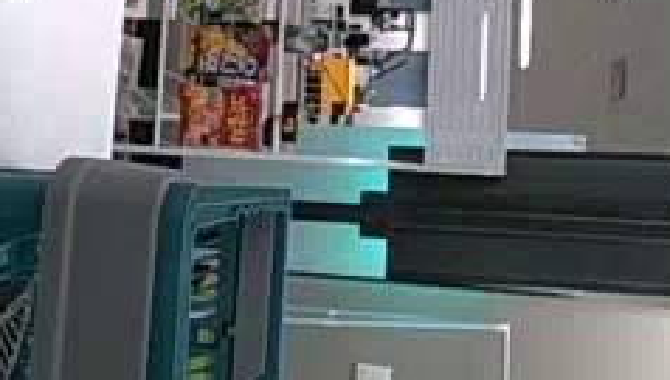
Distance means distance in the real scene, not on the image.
Kindly provide the distance between the spot at pixel column 612, row 268 and the spot at pixel column 516, row 192. No need to be exact.
0.3 m
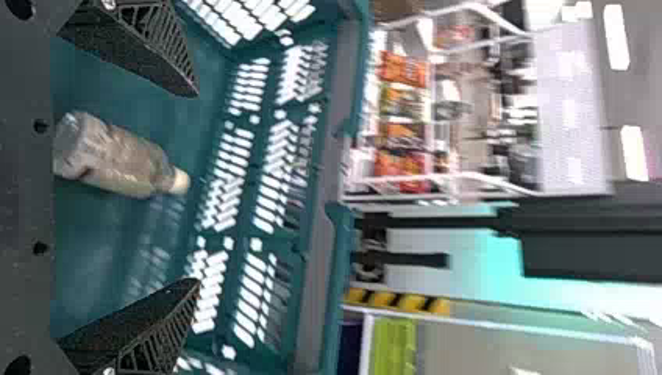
Kindly provide the distance between the spot at pixel column 517, row 358 and the spot at pixel column 242, row 44. No need to be exact.
1.9 m
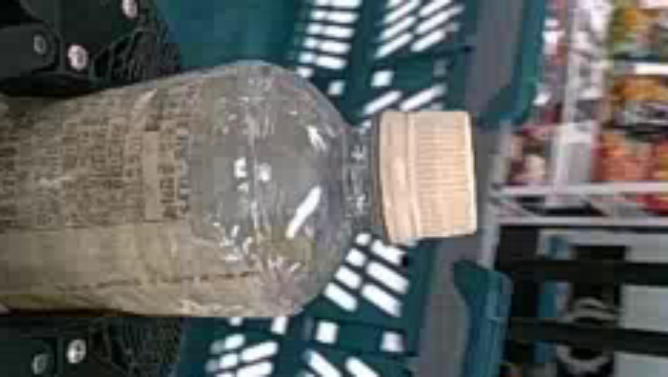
Kindly provide the distance between the spot at pixel column 335, row 101 and the spot at pixel column 495, row 289. No need to be exact.
0.2 m
